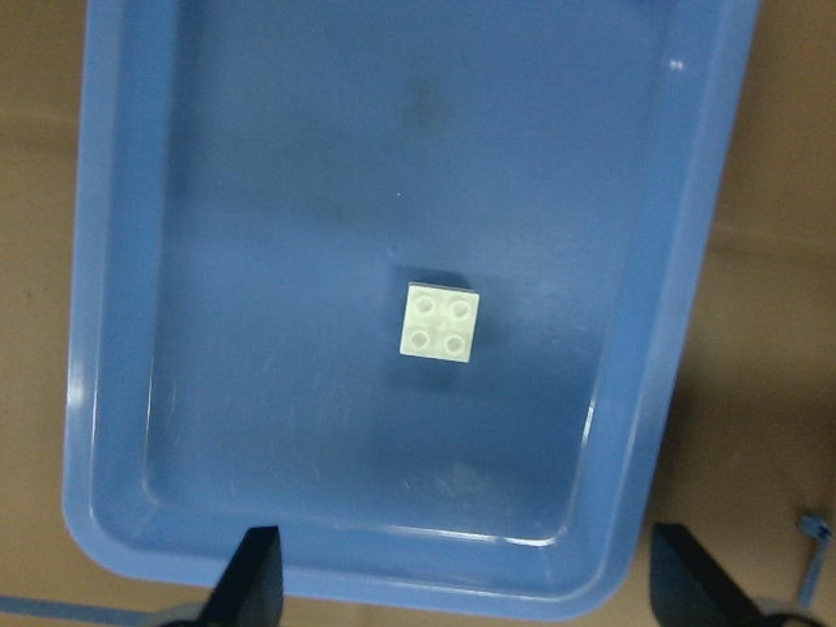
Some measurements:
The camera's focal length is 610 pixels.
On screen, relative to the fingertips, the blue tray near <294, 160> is higher.
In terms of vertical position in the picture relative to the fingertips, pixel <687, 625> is further down.
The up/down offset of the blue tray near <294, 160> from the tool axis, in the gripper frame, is 4.5 inches up.
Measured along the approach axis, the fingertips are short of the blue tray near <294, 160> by 5.3 inches.
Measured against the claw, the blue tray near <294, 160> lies left.
